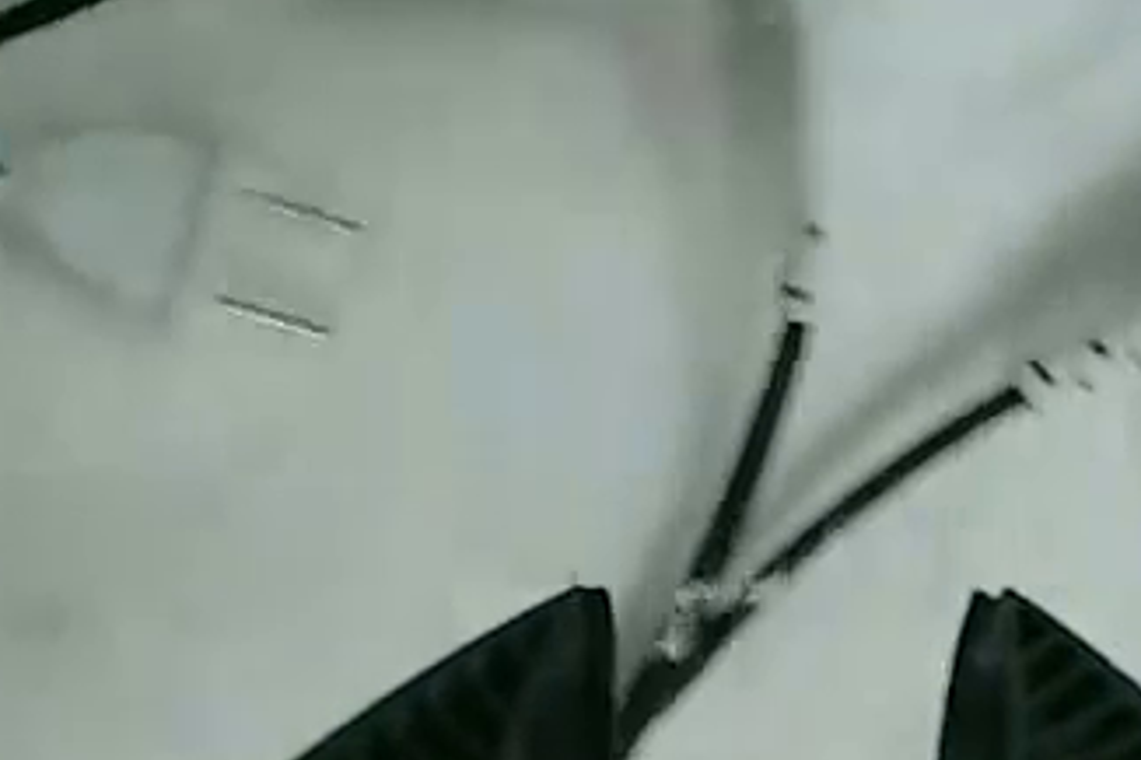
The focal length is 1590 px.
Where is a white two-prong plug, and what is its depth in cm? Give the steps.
Location: (152, 222)
Edge pixels: (78, 281), (122, 129)
Apparent size = √((122 - 78)² + (281 - 129)²) = 158 px
Physical size ≈ 1.8 cm
Distance = focal length × physical size / apparent size = 1590 × 1.8 / 158 = 18.1 cm
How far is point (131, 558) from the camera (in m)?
0.188
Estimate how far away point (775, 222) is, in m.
0.197
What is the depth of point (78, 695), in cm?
18.8
